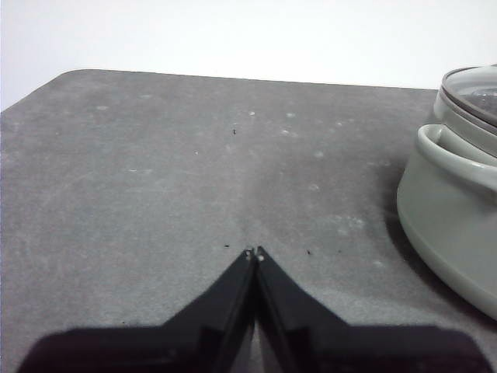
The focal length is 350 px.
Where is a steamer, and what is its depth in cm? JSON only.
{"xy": [450, 210], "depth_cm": 24.6}
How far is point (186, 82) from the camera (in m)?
0.692
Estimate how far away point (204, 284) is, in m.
0.268
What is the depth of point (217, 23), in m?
0.688
